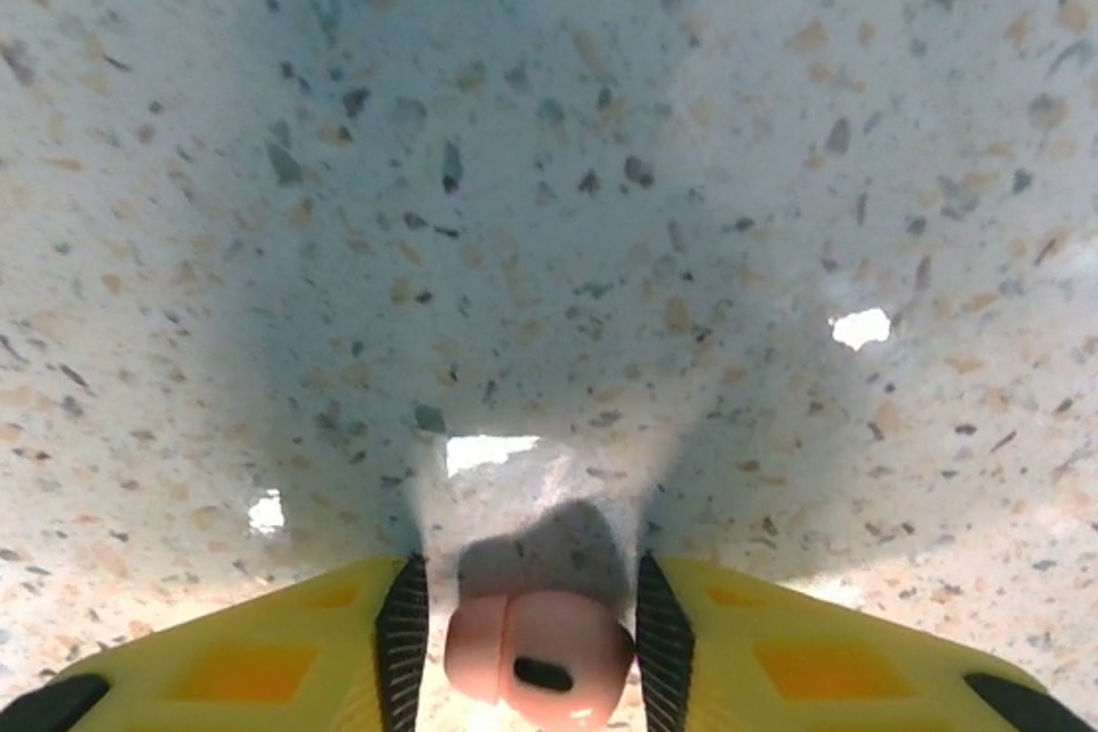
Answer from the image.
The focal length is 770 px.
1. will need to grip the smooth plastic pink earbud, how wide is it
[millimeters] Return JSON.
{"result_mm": 21}
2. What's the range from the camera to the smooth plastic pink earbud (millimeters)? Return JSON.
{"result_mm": 87}
